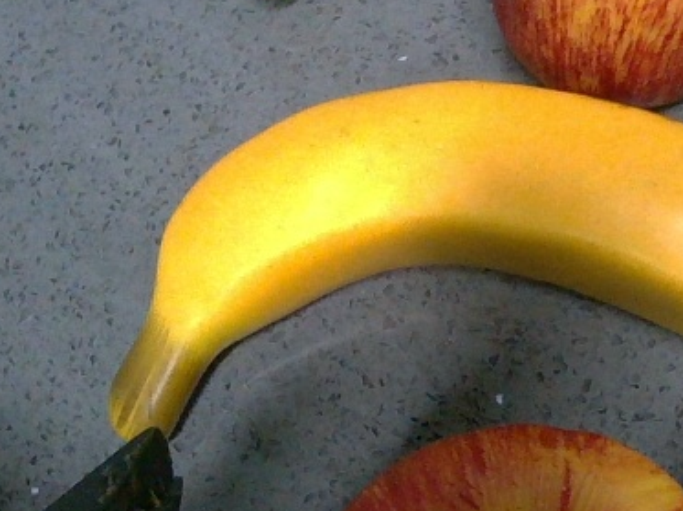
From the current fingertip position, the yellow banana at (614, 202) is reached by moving 3.2 centimeters to the right, 1.4 centimeters up and 4.9 centimeters forward.
